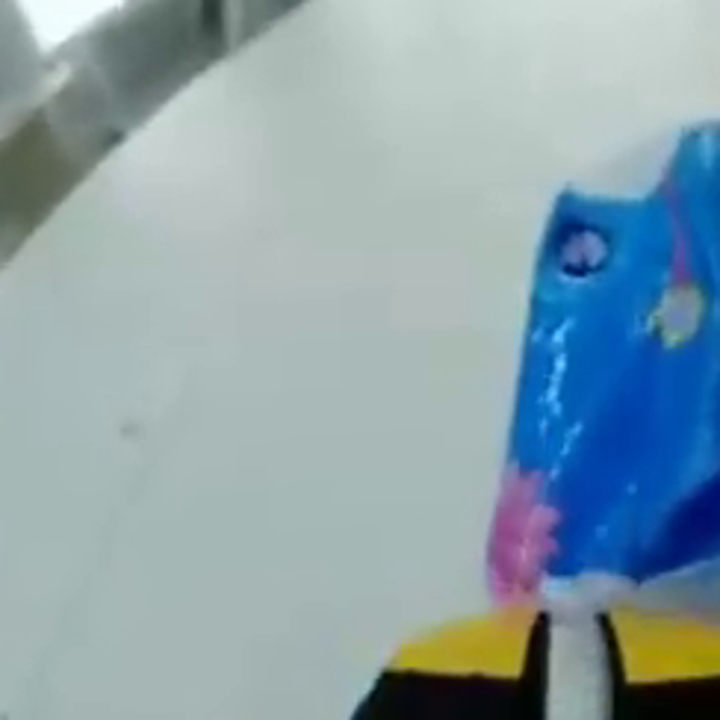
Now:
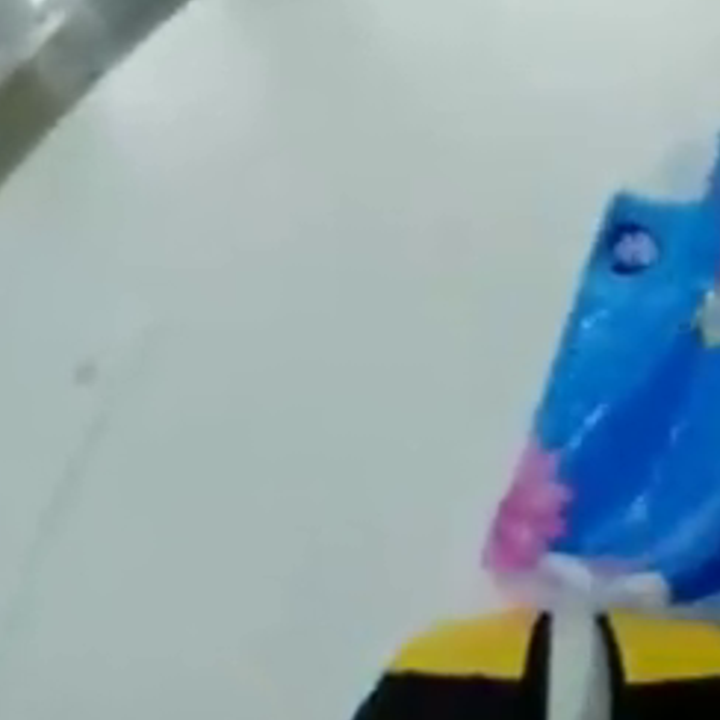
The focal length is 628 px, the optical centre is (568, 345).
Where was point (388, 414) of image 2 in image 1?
[408, 465]
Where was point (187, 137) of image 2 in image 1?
[215, 213]
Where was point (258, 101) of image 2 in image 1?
[281, 184]
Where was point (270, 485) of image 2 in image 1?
[309, 522]
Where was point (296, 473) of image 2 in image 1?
[332, 512]
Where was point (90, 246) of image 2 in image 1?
[127, 310]
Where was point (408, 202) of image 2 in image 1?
[421, 287]
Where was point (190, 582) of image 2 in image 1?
[239, 602]
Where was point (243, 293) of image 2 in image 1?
[279, 362]
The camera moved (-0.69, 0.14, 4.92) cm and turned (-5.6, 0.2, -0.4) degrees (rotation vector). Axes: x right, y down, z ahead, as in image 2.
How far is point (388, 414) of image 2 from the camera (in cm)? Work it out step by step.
Same point in image 1: (408, 465)
Lens distortion: small
With the camera's turn undone = (408, 465) rotated by (5.6, -0.2, 0.4) degrees = (407, 401)
Parallax in x = 407 - 388 = 19 px
Pixels from centre = 407 - 568 = -161 px
Depth = (focal length * move right - pixels from centre * move ahead) / parallax = (628 * (-0.69) - (-161) * 4.92) / 19 = (-433.32 - (-792.12)) / 19 = 358.8 / 19 = 18.9 cm
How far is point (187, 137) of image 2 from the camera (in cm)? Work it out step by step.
Same point in image 1: (215, 213)
Lens distortion: too large to triangulate
Depth ~ 39.1 cm
